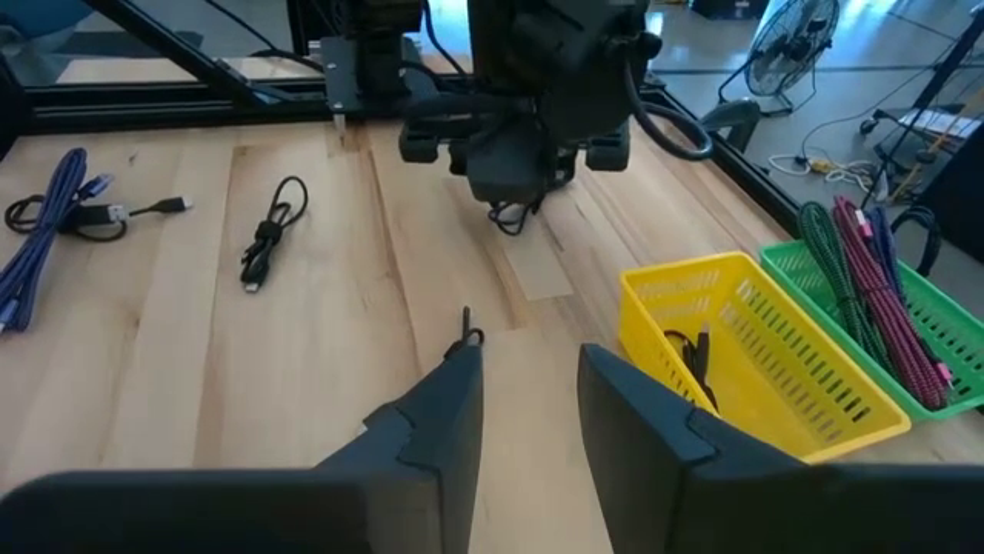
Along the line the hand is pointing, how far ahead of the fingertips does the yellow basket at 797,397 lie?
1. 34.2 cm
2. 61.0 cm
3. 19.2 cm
3. 19.2 cm

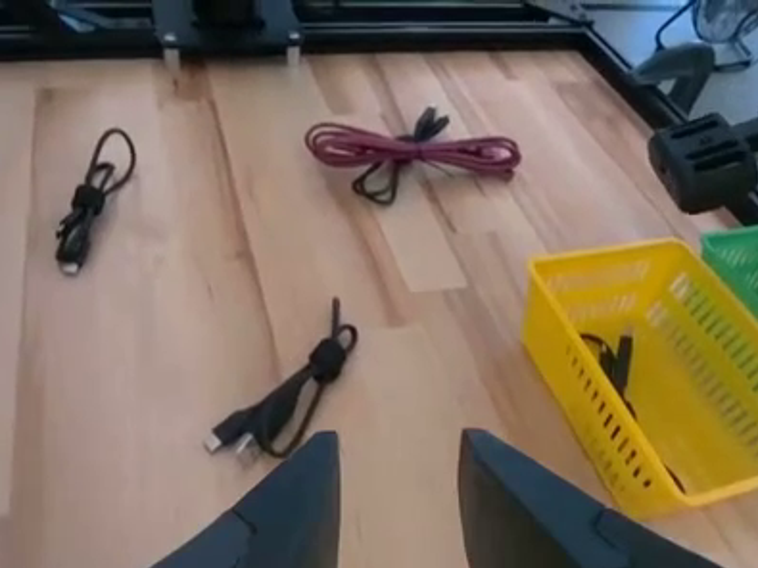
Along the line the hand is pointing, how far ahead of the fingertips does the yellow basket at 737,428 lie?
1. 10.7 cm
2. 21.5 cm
2. 21.5 cm

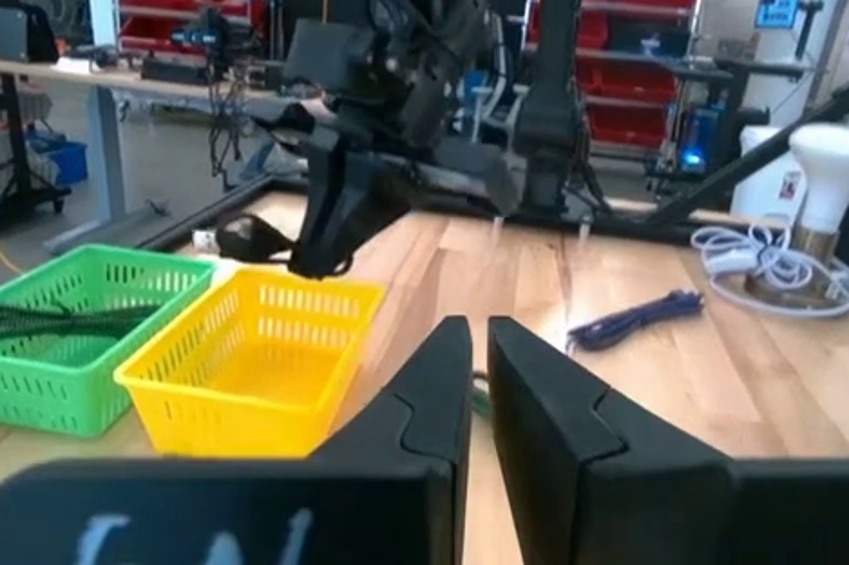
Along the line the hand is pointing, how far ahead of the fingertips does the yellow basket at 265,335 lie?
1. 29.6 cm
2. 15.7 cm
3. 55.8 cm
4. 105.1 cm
1. 29.6 cm

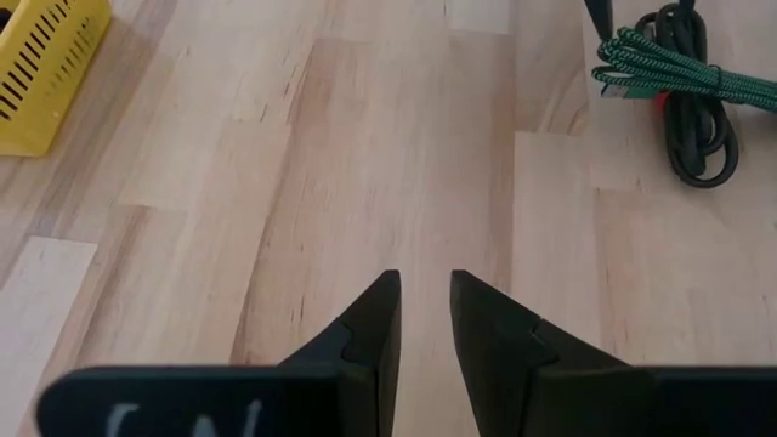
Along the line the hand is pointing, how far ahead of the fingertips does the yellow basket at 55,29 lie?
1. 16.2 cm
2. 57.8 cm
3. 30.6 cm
1. 16.2 cm

